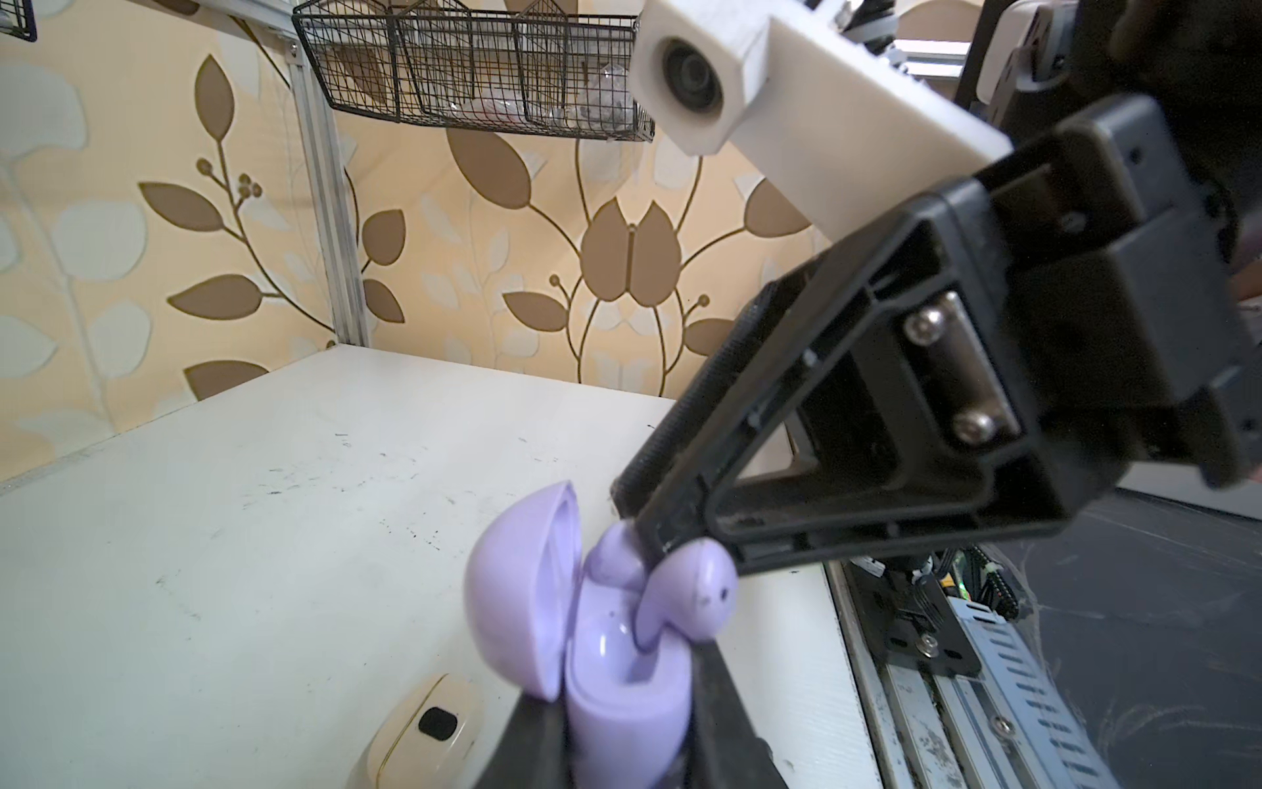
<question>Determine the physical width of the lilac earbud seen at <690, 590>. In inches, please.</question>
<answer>0.7 inches</answer>
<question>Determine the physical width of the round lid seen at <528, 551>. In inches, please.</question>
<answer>0.8 inches</answer>
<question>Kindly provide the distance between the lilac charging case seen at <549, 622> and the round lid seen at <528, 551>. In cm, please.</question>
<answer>1.1 centimeters</answer>
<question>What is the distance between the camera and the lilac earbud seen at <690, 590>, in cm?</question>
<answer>8.2 centimeters</answer>
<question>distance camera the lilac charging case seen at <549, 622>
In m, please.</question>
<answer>0.074 meters</answer>
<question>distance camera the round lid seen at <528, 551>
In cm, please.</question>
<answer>7.6 centimeters</answer>
